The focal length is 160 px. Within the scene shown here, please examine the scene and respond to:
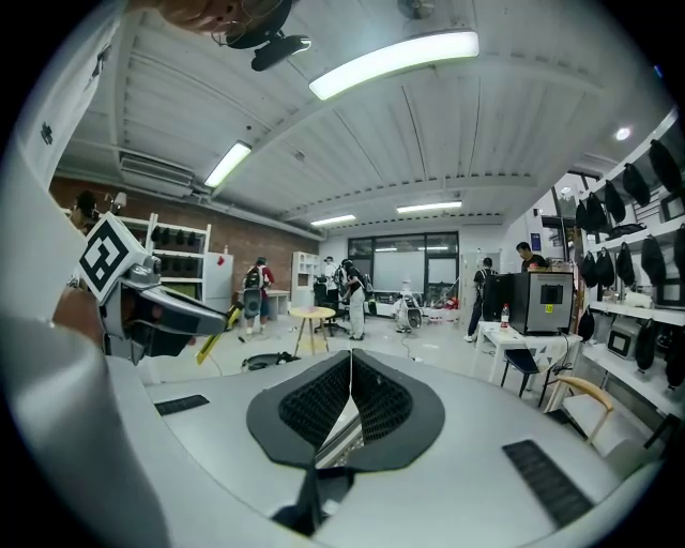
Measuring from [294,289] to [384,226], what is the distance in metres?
3.325

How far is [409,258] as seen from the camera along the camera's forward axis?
15.020 feet

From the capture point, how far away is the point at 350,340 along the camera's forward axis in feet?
9.317

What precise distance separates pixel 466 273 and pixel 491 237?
1284 millimetres

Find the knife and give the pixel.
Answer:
[214, 341]

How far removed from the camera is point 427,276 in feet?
14.108

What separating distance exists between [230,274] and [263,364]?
6.587 feet

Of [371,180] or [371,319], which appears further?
[371,319]

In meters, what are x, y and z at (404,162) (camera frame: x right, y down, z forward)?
(0.836, -1.650, 2.071)

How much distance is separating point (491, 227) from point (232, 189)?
6.123 meters

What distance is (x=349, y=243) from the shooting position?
17.794 ft

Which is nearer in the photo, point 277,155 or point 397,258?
point 277,155

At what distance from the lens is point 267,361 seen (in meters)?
1.755

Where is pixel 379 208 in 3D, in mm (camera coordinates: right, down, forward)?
(764, -1569, 3752)

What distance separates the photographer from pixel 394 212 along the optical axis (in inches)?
154.76

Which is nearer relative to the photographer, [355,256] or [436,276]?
[436,276]

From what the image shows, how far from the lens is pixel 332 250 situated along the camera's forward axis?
5.383m

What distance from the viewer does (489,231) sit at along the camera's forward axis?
3290mm
